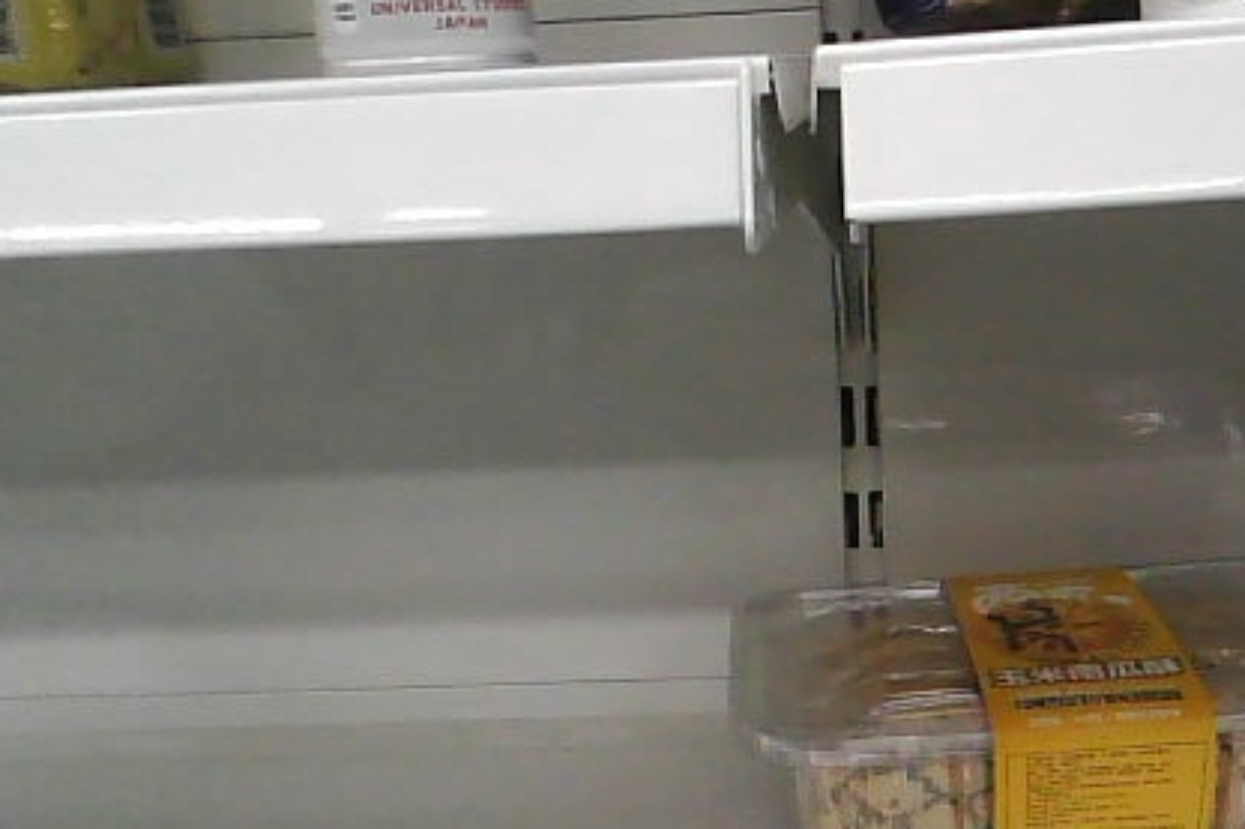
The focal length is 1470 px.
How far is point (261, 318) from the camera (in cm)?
67.1
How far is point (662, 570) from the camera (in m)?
0.70
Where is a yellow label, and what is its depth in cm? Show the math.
Pixel: (1096, 701)
Edge pixels: (996, 758), (1215, 728)
Apparent size = √((1215 - 996)² + (758 - 728)²) = 221 px
True size ≈ 7.1 cm
Depth = focal length × true size / apparent size = 1470 × 7.1 / 221 = 47.2 cm
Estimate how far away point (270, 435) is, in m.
0.69
